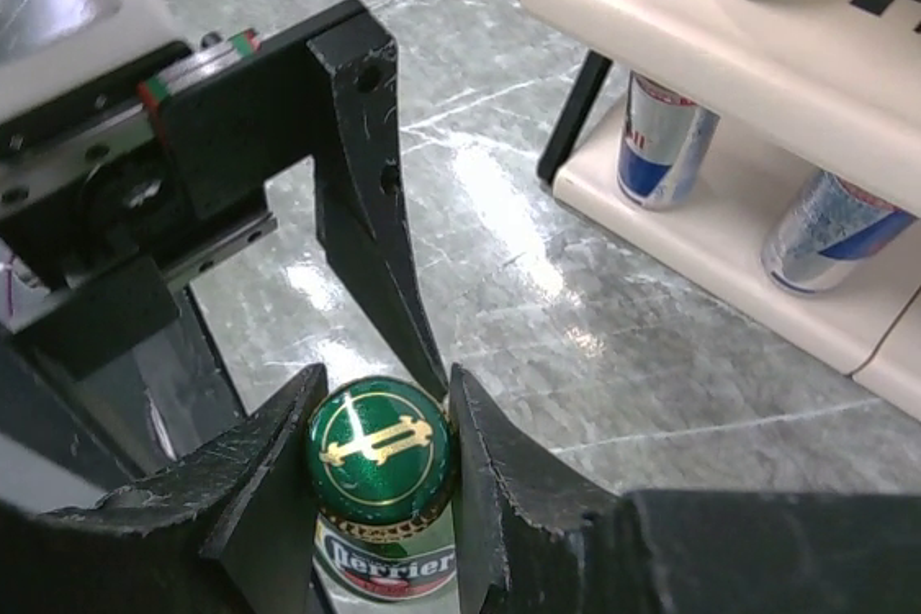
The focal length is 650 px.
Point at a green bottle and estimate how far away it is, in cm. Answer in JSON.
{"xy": [406, 465], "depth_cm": 8.7}
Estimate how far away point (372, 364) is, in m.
0.496
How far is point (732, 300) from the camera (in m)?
0.429
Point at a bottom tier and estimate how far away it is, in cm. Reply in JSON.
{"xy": [709, 238], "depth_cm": 42.9}
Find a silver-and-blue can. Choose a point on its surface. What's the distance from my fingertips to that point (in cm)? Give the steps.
Where the fingertips would meet: pixel (386, 379), depth ≈ 14.9 cm
Silver-and-blue can: pixel (668, 131), depth ≈ 35.3 cm
Ahead = object depth - fingertip depth = 35.3 - 14.9 = 20.4 cm
Right of the fingertips ≈ 14.8 cm
Down from the fingertips ≈ -11.1 cm
Distance = √(ahead² + right² + down²) = √(20.4² + 14.8² + (-11.1)²) = 27.5 cm
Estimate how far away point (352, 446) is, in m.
0.095
